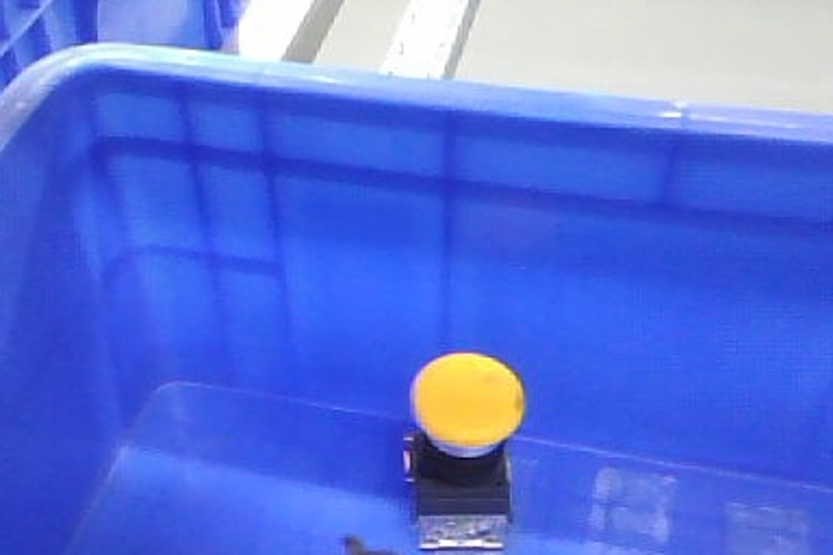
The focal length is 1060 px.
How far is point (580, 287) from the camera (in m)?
0.357
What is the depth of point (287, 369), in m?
0.428
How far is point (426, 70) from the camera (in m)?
0.636
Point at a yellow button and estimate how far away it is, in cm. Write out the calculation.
Pixel: (467, 395)
Edges: (413, 401), (523, 401)
Size in the image = 523 - 413 = 110 px
Real size: about 3.5 cm
Distance = focal length * real size / size in the image = 1060 * 3.5 / 110 = 33.7 cm
